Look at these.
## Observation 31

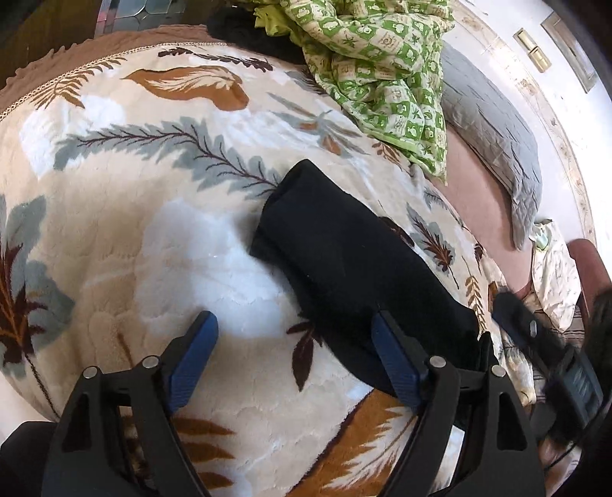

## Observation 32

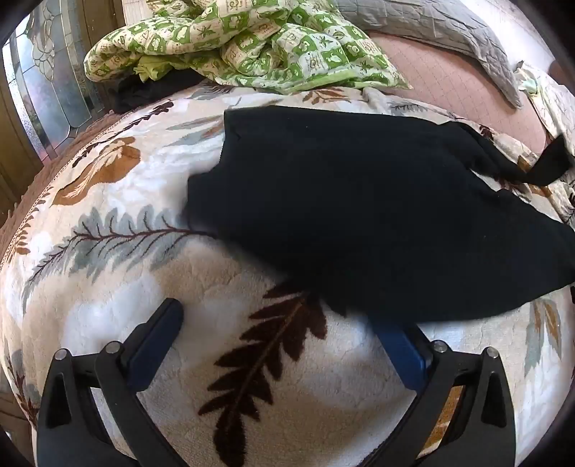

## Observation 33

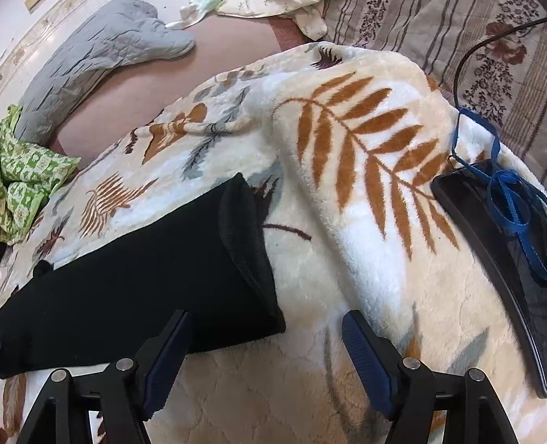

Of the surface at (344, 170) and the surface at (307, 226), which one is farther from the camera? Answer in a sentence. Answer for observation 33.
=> Given the surface at (307, 226) and the surface at (344, 170), the farther one from the lens is the surface at (307, 226).
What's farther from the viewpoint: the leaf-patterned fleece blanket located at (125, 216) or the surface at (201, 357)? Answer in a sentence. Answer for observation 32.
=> From the camera's viewpoint, the farther of the leaf-patterned fleece blanket located at (125, 216) and the surface at (201, 357) is the leaf-patterned fleece blanket located at (125, 216).
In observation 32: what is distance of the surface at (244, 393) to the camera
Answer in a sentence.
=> The camera is separated from the surface at (244, 393) by 3.1 inches.
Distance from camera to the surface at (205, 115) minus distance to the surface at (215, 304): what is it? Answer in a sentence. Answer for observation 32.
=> The difference in camera distance, the surface at (205, 115) minus the surface at (215, 304), is 6.1 inches.
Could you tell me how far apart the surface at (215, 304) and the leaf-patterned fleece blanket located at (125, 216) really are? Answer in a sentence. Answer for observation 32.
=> Between the surface at (215, 304) and the leaf-patterned fleece blanket located at (125, 216), the distance is 4.3 inches.
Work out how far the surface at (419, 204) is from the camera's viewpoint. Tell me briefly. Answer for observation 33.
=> The surface at (419, 204) is at a depth of 5.3 inches.
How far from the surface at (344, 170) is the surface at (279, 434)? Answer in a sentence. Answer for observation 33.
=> The surface at (279, 434) and the surface at (344, 170) sit about 5.8 inches from each other.
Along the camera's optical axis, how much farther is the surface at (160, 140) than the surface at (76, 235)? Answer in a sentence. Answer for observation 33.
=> From the camera, the surface at (160, 140) is more distant than the surface at (76, 235) by 3.1 inches.
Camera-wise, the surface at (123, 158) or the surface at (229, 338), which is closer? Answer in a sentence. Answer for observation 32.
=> Of the surface at (123, 158) and the surface at (229, 338), the one in front from the camera's view is the surface at (229, 338).
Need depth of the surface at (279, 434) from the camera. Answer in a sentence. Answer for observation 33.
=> From where the picture was taken, the surface at (279, 434) is about 3.5 inches away.
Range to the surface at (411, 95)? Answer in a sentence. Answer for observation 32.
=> From the lens, the surface at (411, 95) is about 13.9 inches away.
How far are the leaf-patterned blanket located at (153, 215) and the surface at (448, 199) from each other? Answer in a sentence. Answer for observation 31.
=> The distance separating the leaf-patterned blanket located at (153, 215) and the surface at (448, 199) is roughly 25.7 inches.
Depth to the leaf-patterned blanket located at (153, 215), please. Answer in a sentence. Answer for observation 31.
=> Along the camera's viewing axis, the leaf-patterned blanket located at (153, 215) is 4.7 inches out.
